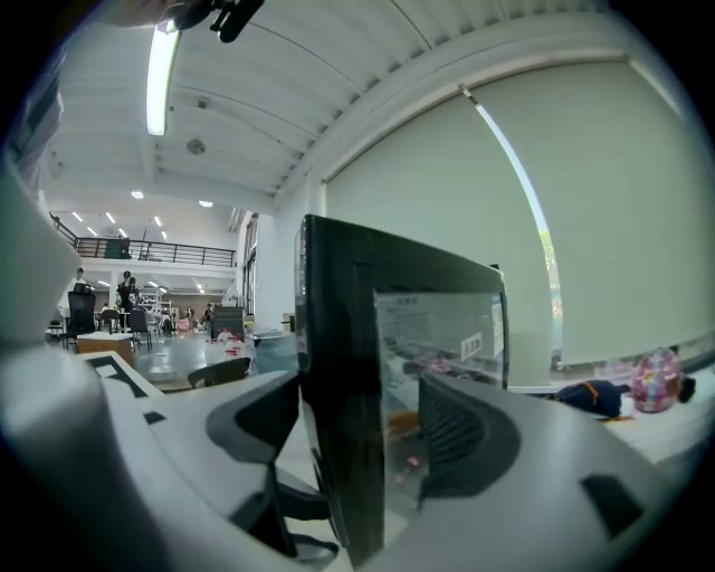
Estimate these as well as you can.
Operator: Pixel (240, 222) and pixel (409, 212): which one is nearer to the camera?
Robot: Pixel (409, 212).
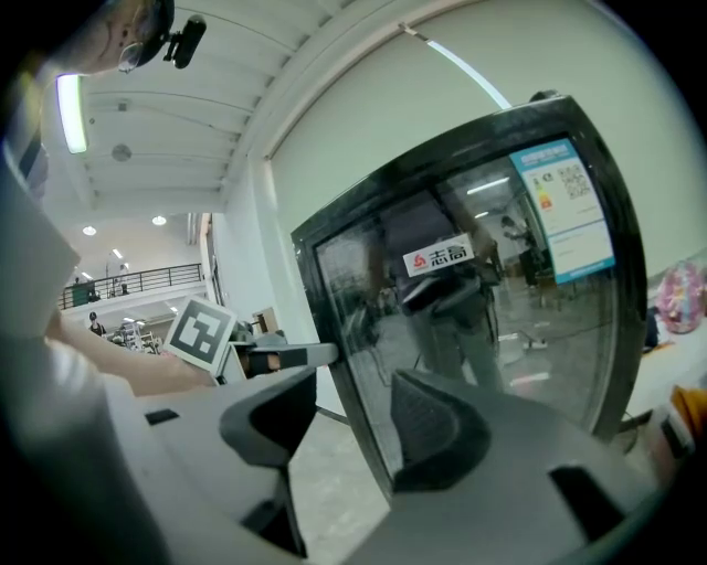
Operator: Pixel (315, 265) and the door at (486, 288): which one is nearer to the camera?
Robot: The door at (486, 288).
